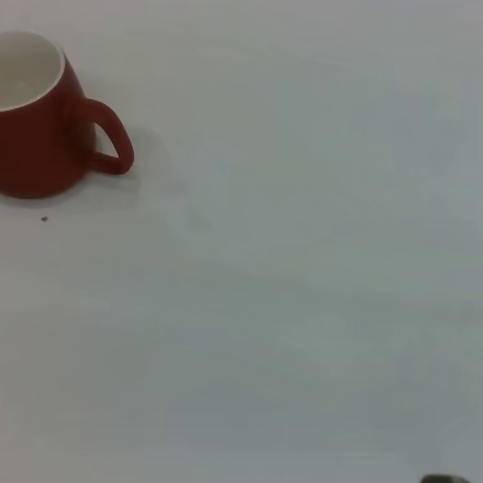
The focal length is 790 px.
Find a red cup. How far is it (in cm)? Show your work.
Location: (18, 119)
Endpoints: (8, 31), (59, 192)
Size in the image = √((59 - 8)² + (192 - 31)²) = 169 px
Physical size ≈ 11.2 cm
Depth = focal length × physical size / size in the image = 790 × 11.2 / 169 = 52.4 cm
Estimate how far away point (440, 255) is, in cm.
56.6
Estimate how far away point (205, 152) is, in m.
0.613
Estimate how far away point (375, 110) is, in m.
0.639
